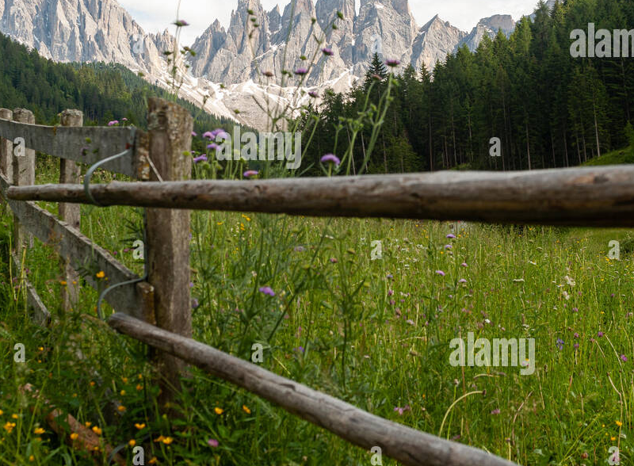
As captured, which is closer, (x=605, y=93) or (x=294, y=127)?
(x=294, y=127)

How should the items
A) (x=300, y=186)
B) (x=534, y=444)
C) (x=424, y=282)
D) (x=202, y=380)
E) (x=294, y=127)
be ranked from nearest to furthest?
1. (x=300, y=186)
2. (x=202, y=380)
3. (x=294, y=127)
4. (x=534, y=444)
5. (x=424, y=282)

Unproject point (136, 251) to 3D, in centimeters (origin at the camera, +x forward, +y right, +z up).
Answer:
(287, -92, -9)

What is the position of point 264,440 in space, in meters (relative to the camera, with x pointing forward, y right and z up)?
(2.27, -0.21, -0.79)

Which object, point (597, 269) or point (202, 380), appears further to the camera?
point (597, 269)

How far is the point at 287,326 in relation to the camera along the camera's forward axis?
314cm

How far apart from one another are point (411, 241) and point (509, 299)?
126 centimetres

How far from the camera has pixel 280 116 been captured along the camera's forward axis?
2.86 meters

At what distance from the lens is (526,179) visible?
47.0 inches

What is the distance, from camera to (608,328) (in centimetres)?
527

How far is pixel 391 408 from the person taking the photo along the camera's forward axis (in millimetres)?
3274

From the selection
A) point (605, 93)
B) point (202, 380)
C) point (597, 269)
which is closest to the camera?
point (202, 380)

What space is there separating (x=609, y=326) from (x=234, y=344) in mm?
3971

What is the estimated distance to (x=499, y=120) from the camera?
2863 inches

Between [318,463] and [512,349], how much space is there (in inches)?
97.3

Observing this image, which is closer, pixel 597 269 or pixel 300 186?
pixel 300 186

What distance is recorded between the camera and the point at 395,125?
251 feet

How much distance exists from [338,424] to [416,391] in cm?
185

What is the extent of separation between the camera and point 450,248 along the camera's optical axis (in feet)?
16.5

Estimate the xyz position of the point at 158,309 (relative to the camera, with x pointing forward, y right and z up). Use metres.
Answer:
(2.45, -0.69, -0.33)

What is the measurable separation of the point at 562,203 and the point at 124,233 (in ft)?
11.5

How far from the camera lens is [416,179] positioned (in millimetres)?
1380

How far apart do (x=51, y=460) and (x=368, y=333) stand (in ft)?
6.32
